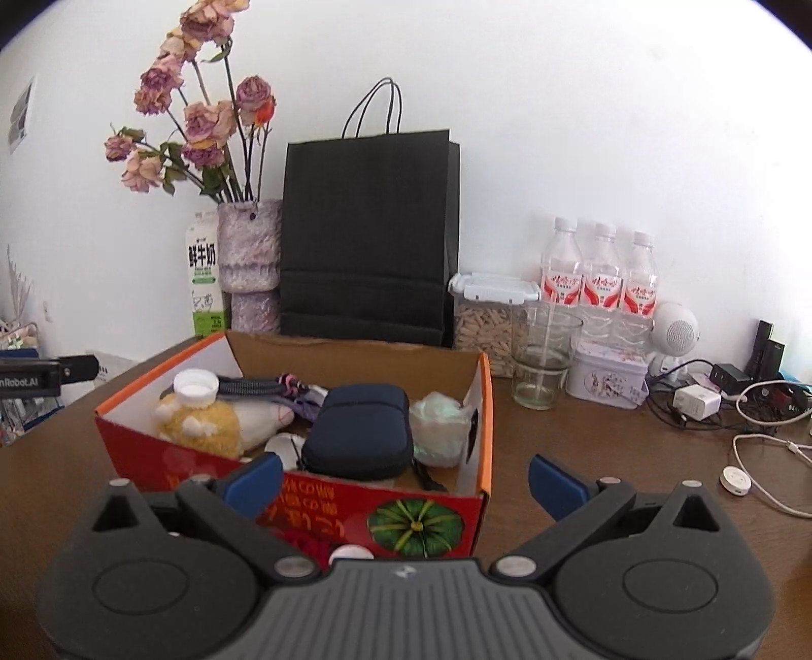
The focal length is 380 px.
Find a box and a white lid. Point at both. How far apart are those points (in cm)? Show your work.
Box: pixel (604, 374), depth ≈ 43.4 cm
White lid: pixel (480, 287), depth ≈ 46.2 cm
Offset across the image ≈ 19.3 cm
Depth offset = 46.2 - 43.4 = 2.8 cm
Straight-line distance = √(offset across the image² + depth offset²) = √(19.3² + 2.8²) = 19.5 cm
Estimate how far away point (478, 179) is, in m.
0.52
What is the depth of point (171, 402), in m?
0.30
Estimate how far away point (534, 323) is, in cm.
43.1
